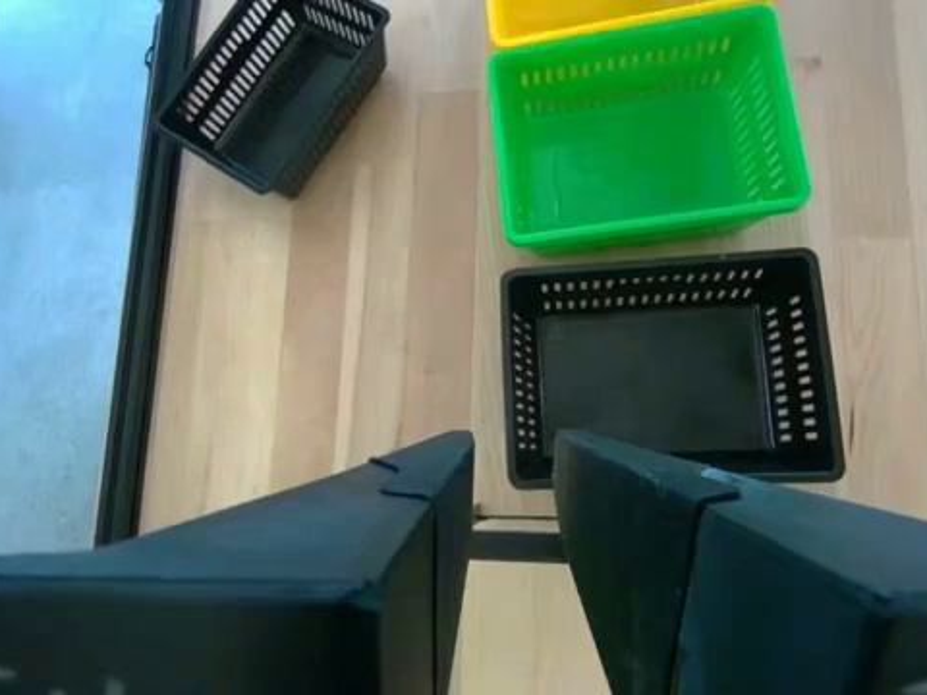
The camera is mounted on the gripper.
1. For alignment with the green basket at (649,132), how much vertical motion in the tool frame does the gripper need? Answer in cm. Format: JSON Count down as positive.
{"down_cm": -5.2}
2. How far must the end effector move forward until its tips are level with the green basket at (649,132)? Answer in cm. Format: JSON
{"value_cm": 36.2}
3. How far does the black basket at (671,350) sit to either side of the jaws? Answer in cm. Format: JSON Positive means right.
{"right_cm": 12.1}
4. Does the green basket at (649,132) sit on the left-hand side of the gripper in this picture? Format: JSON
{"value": false}
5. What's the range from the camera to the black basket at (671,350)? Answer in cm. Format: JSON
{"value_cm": 39.0}
